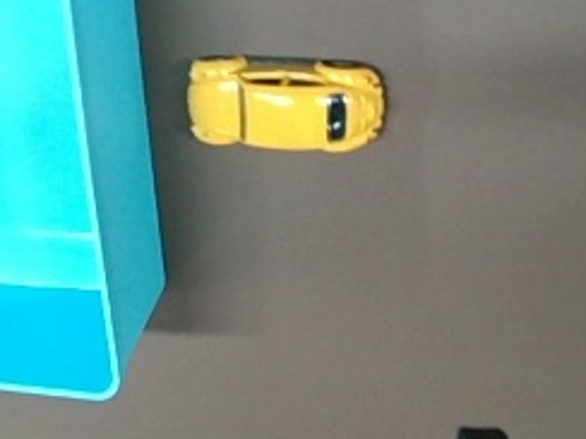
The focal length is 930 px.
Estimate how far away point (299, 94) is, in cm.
48.4
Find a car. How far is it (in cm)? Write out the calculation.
Location: (286, 106)
Endpoints: (189, 99), (386, 109)
Size in pixels = √((386 − 189)² + (109 − 99)²) = 197 px
Real size ≈ 10.6 cm
Distance = focal length × real size ÷ size in pixels = 930 × 10.6 ÷ 197 = 50.0 cm
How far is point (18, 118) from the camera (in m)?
0.566
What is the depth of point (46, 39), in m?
0.545
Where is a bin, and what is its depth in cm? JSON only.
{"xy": [87, 94], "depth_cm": 44.9}
